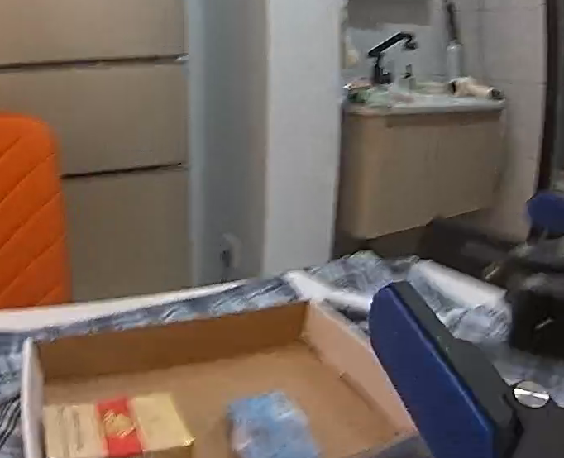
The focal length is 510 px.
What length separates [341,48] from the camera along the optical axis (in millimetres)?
1377

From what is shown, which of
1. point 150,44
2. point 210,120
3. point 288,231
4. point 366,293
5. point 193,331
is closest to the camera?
point 193,331

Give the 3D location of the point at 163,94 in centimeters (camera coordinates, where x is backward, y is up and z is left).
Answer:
(-107.7, 29.8, 26.0)

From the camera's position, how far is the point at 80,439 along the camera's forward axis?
0.276 m

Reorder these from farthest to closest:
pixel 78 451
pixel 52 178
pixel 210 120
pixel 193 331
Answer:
pixel 210 120
pixel 52 178
pixel 193 331
pixel 78 451

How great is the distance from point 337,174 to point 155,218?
0.686 m

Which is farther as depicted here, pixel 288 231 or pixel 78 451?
pixel 288 231

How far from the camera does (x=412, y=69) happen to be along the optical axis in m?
2.059

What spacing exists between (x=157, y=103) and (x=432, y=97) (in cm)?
107.6

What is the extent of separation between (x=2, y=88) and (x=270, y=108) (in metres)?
0.683

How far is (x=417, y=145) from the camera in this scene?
1.596m

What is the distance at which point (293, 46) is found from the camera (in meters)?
1.292

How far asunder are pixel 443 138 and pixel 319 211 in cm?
53.3

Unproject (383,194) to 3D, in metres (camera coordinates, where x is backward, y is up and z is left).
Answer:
(-1.594, 0.099, -0.323)

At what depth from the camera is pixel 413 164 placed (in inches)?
63.69

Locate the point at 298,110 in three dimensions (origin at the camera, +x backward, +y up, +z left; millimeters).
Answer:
(-1354, 317, -48)

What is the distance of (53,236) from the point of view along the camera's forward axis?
0.586m

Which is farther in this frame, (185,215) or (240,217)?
(240,217)

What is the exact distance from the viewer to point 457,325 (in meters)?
0.433

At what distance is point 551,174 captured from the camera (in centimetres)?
193.9

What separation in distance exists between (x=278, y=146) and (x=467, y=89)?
1006 millimetres

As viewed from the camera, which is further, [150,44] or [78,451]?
[150,44]

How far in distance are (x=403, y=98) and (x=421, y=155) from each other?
0.196 meters
